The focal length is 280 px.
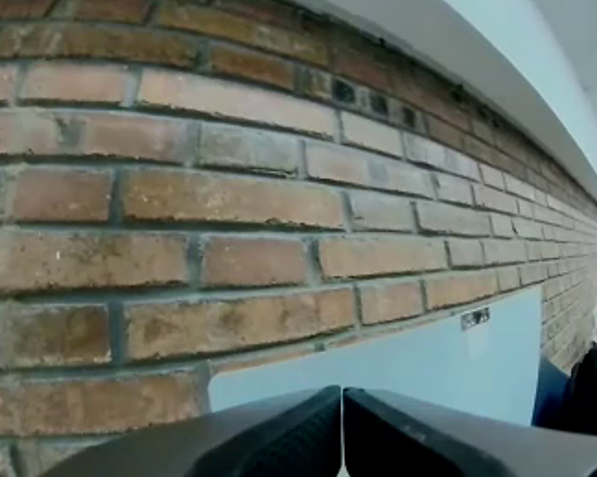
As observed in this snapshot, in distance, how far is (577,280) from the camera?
789 millimetres

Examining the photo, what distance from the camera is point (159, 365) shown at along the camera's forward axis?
21.4 cm

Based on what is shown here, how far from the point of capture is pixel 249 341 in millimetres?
251

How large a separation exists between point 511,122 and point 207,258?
845mm

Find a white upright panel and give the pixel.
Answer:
[422, 352]

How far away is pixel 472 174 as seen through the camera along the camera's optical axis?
48.5 cm

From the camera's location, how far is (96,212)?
0.217m

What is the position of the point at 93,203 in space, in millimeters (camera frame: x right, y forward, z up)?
(-177, 216, 32)

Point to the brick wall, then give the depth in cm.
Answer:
[111, 210], 22.2 cm

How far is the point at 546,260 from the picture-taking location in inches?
24.42

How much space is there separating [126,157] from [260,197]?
0.133 m

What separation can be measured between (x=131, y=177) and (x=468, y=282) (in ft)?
1.620

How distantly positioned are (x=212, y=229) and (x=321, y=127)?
185 mm

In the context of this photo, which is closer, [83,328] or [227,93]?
[83,328]

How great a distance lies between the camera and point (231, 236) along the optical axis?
0.264 meters

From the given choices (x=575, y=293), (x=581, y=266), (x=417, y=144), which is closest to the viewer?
(x=417, y=144)

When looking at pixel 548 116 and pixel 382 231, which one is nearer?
pixel 382 231

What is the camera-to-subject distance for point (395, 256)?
0.350 m

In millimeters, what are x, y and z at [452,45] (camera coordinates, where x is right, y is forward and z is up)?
(244, 369, 328)
